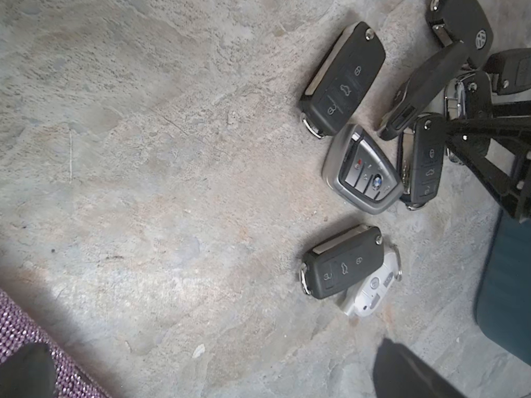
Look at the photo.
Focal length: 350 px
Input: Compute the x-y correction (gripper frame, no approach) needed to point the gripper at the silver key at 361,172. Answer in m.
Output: Right by 0.095 m and down by 0.024 m
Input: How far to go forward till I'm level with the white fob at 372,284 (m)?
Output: 0.128 m
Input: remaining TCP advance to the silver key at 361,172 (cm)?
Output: 13.7 cm
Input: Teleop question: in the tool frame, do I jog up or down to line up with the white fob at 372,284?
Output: Down
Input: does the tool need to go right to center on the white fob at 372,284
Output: Yep
